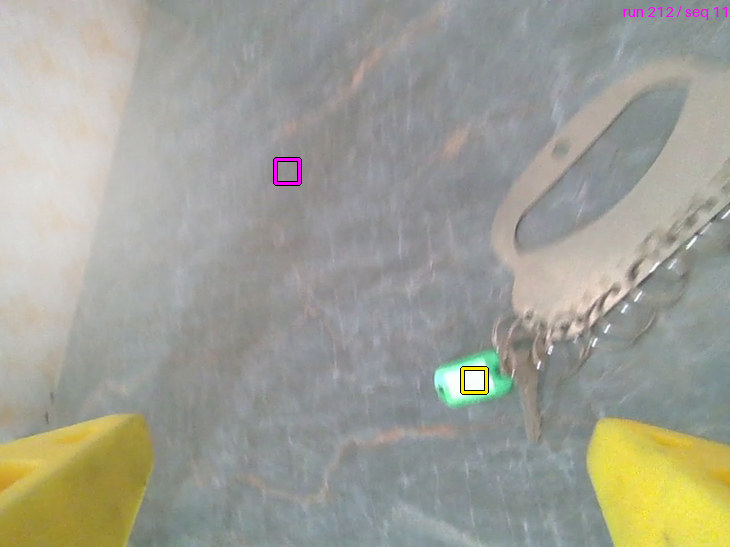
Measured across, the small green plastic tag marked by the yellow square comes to two centimetres.
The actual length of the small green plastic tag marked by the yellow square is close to three centimetres.
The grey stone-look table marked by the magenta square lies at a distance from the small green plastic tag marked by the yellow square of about twenty-four centimetres.
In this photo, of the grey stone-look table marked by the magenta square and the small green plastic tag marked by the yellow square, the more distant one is the grey stone-look table.
